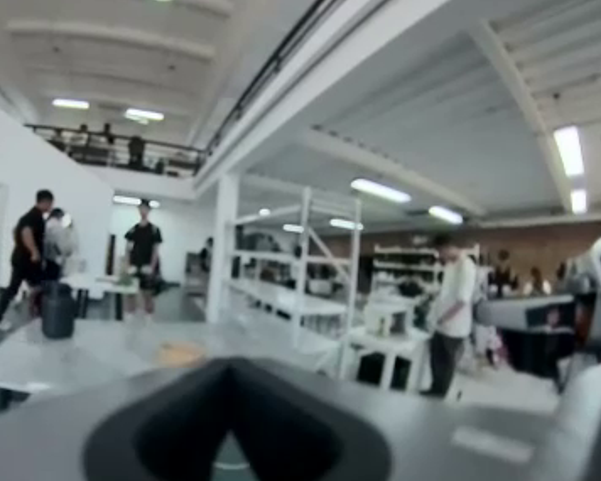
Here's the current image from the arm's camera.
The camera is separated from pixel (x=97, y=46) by 4.0 m.
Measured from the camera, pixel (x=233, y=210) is 3.8 m away.
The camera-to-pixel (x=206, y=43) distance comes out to 5.0 m.
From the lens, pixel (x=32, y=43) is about 3.0 m away.
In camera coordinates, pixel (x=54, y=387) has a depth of 0.4 m.
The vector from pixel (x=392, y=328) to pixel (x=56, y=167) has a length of 5.3 m.
